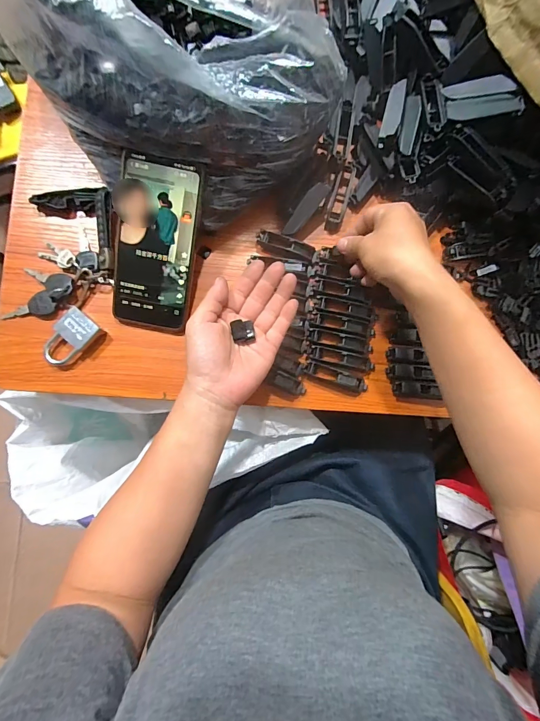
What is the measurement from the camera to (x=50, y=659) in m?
0.217

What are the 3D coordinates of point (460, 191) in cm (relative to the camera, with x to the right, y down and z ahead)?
(20.9, -18.6, 38.6)

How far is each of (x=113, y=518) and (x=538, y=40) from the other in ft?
1.781

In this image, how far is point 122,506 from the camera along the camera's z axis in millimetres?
299

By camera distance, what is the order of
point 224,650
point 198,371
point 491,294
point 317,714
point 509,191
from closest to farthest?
1. point 317,714
2. point 224,650
3. point 198,371
4. point 509,191
5. point 491,294

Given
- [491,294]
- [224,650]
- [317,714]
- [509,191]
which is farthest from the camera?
[491,294]

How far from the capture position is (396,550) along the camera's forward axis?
37.4 cm

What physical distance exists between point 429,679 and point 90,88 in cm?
48.0

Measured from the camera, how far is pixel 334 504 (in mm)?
399

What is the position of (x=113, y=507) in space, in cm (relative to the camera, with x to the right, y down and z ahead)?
(-13.6, 12.7, 30.5)

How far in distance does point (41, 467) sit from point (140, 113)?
0.406 meters

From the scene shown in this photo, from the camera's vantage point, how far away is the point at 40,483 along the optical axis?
1.404 feet

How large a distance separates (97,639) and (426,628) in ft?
0.701

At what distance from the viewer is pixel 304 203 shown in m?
0.385

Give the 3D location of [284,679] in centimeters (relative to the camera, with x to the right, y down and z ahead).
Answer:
(0.8, 16.7, 18.4)

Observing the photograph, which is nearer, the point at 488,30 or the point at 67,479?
the point at 488,30

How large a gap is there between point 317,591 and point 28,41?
0.476 m

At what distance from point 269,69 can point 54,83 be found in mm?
190

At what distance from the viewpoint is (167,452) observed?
0.296 metres

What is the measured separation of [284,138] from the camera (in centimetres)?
32.8

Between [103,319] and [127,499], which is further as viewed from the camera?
[103,319]

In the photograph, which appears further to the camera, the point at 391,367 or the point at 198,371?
the point at 391,367

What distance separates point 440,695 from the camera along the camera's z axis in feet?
0.578
